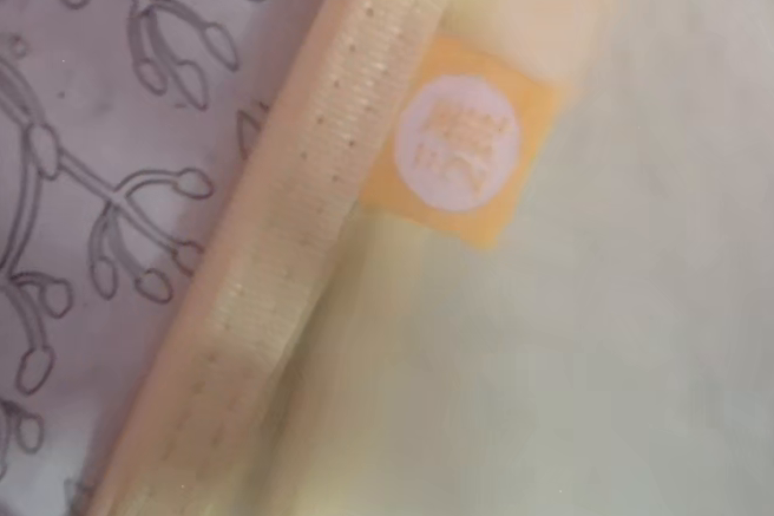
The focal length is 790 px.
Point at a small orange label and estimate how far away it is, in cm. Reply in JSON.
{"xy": [469, 134], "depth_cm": 10.7}
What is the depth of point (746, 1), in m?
0.124
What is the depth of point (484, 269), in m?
0.115
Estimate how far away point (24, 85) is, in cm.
8.3
